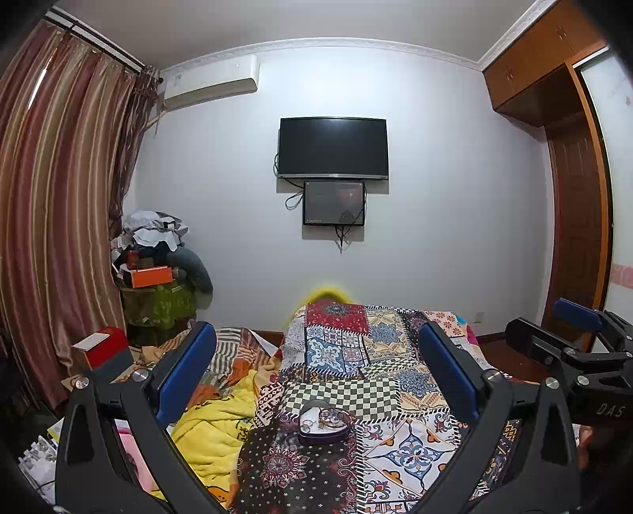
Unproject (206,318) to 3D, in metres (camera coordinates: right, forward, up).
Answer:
(-0.870, 1.729, -0.502)

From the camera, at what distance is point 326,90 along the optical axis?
148.2 centimetres

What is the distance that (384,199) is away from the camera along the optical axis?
156.1 centimetres

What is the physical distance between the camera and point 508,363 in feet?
4.254

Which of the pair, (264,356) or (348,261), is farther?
(348,261)

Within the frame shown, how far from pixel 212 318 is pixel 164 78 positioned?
223.8 cm

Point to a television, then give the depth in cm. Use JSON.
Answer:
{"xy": [333, 148], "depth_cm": 147.2}

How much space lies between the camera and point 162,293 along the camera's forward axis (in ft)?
4.126

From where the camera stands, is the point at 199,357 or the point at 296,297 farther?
the point at 296,297

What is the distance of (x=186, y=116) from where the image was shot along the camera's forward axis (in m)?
1.559

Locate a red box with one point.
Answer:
[104, 348]

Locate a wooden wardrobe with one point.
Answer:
(574, 217)

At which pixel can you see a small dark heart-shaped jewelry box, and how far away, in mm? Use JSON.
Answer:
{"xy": [323, 426], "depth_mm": 364}

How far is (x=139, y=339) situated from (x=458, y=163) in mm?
2669

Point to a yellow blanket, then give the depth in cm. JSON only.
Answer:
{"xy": [214, 431], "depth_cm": 38.0}

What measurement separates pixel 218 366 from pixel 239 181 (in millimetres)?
1220

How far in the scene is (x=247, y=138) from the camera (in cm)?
155.9

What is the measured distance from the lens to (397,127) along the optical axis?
1492 mm

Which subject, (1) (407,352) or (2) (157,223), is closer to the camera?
(1) (407,352)

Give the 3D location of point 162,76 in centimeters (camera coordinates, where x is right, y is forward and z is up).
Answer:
(-144.7, 145.9, 166.4)

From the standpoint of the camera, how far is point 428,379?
0.523 metres

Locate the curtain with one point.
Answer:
[59,197]

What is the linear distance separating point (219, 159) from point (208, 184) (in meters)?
0.200
